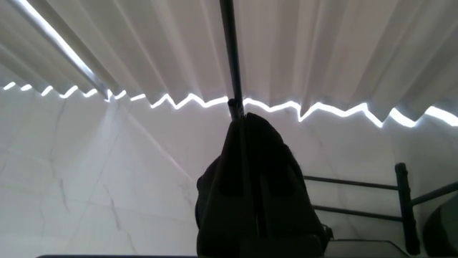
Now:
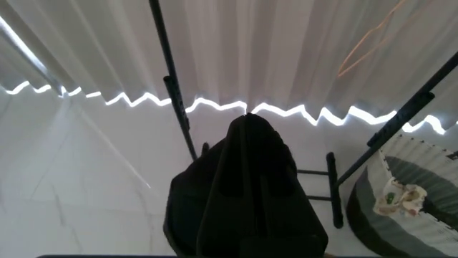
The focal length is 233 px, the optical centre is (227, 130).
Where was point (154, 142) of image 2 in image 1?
[201, 148]
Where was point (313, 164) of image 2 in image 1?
[380, 177]
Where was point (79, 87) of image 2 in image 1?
[124, 91]
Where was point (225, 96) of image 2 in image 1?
[277, 96]
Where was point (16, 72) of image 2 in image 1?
[65, 77]
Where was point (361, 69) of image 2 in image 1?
[452, 65]
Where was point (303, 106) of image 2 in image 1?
[365, 105]
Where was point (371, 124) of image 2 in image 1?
[452, 126]
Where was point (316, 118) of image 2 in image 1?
[382, 119]
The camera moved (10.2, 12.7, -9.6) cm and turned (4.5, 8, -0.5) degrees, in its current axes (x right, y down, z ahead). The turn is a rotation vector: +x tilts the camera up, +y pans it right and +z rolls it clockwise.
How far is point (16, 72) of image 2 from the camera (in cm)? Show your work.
Match in image 1: (65, 77)
Lens distortion: small
With the camera's turn undone = (65, 77) rotated by (-4.5, -8, 0.5) degrees = (15, 89)
Disparity in y = 89 - 72 = 17 px
Pixels from centre = 89 - 130 = -41 px
Depth = (focal length * move down - pixels from centre * move ahead) / disparity = (233 * 12.7 - (-41) * (-9.6)) / 17 = (2959.1 - 393.6) / 17 = 2565.5 / 17 = 150.9 cm
